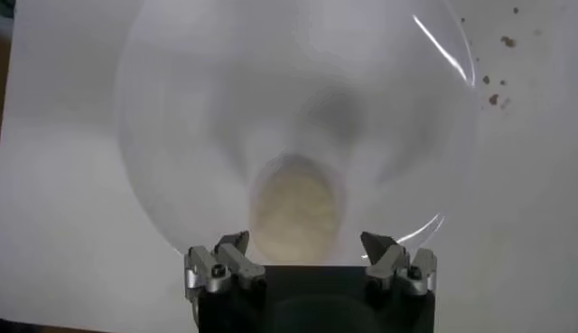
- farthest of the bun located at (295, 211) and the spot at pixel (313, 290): bun located at (295, 211)
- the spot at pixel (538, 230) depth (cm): 30.7
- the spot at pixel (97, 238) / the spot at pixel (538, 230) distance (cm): 44.3
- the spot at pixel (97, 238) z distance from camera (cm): 27.7
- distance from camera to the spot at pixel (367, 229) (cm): 29.0
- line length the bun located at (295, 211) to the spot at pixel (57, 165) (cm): 22.4
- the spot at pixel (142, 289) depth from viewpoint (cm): 28.4
